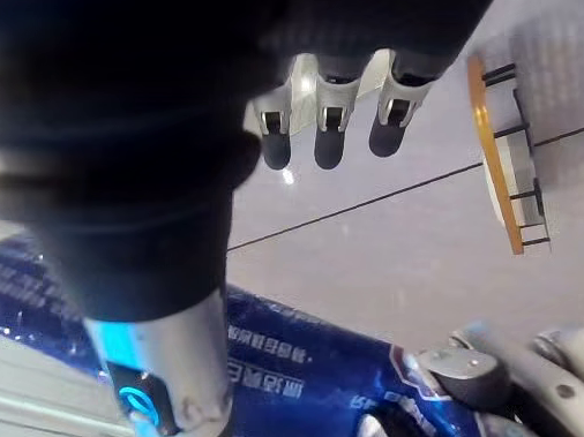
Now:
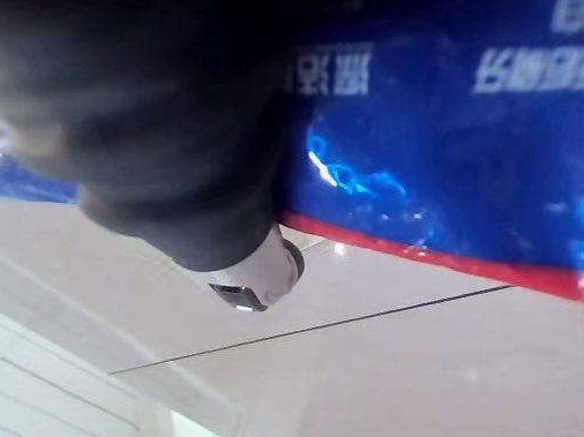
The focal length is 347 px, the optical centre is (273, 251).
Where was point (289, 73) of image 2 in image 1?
moved
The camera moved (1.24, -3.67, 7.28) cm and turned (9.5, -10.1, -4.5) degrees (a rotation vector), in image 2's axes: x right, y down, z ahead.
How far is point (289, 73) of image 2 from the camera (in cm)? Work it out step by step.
In image 1: it moved, so can't triangulate
Depth: about 6.5 cm
